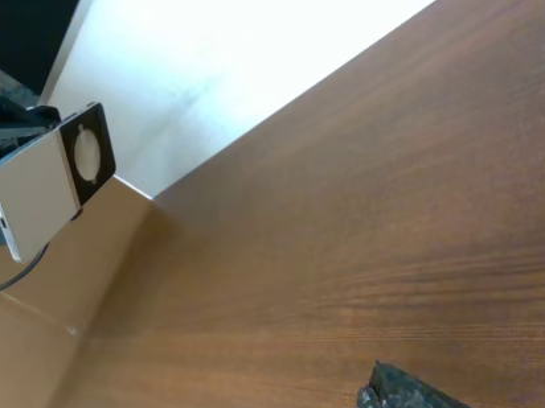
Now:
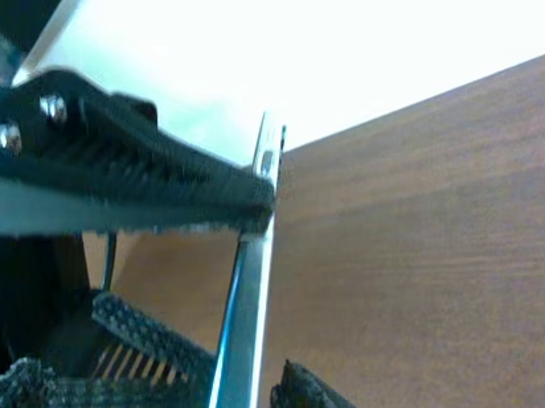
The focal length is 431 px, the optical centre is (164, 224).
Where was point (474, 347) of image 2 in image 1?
[286, 238]
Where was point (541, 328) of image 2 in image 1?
[313, 217]
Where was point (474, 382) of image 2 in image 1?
[282, 256]
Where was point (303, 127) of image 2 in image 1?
[234, 124]
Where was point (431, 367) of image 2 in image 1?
[267, 255]
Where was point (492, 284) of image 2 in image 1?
[302, 201]
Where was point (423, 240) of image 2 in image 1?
[281, 185]
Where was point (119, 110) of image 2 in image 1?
[16, 109]
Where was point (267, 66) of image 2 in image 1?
[196, 83]
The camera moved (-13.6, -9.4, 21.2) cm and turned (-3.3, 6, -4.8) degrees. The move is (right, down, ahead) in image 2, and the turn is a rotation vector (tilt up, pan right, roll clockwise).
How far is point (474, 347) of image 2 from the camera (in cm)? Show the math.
Same point in image 1: (286, 238)
Lens distortion: small
Corrected for the turn = (286, 238) rotated by (3.3, -6, 4.8) degrees = (238, 221)
Disparity in x = 238 − 474 = -236 px
Pixels from centre = 238 − 164 = 74 px
Depth = (focal length × move right − pixels from centre × move ahead) / disparity = (431 × (-13.6) − 74 × 21.2) / (-236) = (-5861.6 − 1568.8) / (-236) = -7430.4 / (-236) = 31.5 cm
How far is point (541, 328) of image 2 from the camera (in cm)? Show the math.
Same point in image 1: (313, 217)
Lens distortion: too large to triangulate
Estimated depth ≈ 28.7 cm
